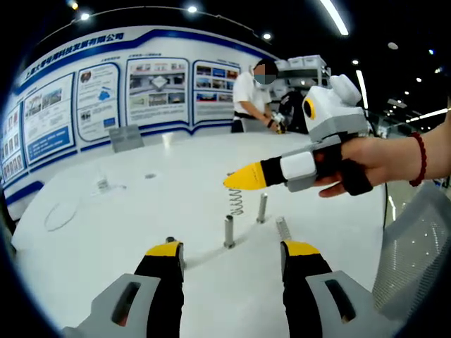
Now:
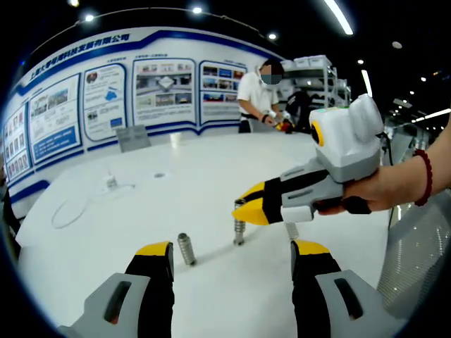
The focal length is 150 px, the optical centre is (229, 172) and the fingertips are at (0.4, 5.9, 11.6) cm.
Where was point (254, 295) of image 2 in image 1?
[244, 297]
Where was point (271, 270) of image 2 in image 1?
[263, 270]
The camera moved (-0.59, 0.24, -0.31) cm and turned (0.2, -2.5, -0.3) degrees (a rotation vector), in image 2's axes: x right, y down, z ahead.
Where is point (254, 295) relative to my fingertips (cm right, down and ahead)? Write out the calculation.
Match in image 1: (244, 297)
Lens distortion: too large to triangulate
Depth ≈ 13.3 cm
Right of the camera ≈ 2.9 cm
Down from the camera ≈ 14.8 cm
From the fingertips = (right, down, depth) - fingertips = (2.9, 14.8, 13.3) - (0.4, 5.9, 11.6) = (2.5, 8.9, 1.7) cm
Would the fingertips close on that exact spot? no
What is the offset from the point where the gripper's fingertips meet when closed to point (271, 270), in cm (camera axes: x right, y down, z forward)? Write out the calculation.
Match in image 1: (263, 270)
Lens distortion: too large to triangulate
Depth ≈ 16.6 cm
Right of the camera ≈ 5.7 cm
Down from the camera ≈ 13.2 cm
From the fingertips = (right, down, depth) - fingertips = (5.7, 13.2, 16.6) - (0.4, 5.9, 11.6) = (5.3, 7.3, 5.0) cm
Would the fingertips close on that exact spot? no
